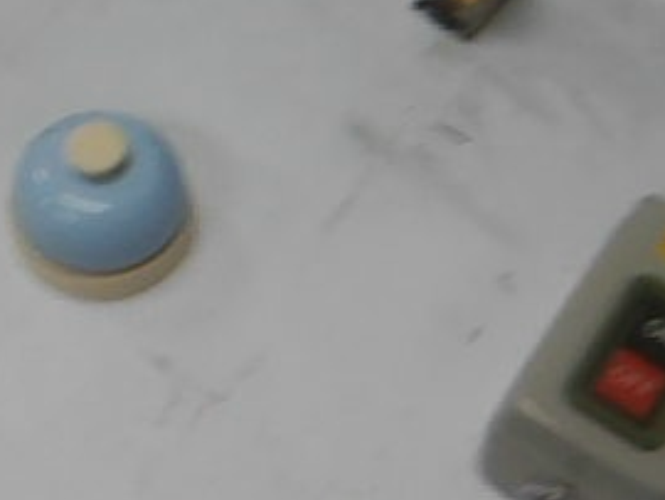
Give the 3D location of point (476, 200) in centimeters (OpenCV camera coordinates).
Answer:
(5.4, -1.8, 45.5)

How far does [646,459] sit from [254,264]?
0.153 metres

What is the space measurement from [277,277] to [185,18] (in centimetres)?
12.2

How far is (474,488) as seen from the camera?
1.287 feet

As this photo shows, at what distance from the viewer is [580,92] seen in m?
0.487

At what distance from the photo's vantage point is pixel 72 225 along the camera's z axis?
39.3 cm

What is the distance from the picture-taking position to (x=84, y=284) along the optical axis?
405 mm

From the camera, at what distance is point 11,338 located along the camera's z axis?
0.401 m

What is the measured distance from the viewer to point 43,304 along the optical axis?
0.410 m

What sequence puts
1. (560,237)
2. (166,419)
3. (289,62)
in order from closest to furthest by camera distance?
1. (166,419)
2. (560,237)
3. (289,62)

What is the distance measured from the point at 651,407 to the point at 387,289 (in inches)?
4.32

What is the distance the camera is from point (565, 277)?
442mm

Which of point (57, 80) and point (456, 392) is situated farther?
point (57, 80)

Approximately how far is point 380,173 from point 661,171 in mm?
109

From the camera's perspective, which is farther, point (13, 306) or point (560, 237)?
point (560, 237)

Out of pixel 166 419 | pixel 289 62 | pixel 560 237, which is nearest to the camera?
pixel 166 419

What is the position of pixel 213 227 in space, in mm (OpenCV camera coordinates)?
(-43, -8, 435)

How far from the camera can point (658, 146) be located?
478 mm

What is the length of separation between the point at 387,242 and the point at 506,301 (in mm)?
47

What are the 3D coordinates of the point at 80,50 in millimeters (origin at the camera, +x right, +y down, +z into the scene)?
(-97, -76, 471)

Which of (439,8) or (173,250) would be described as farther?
(439,8)

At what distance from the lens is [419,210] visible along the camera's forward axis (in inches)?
17.70

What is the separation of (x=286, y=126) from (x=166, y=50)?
0.189ft
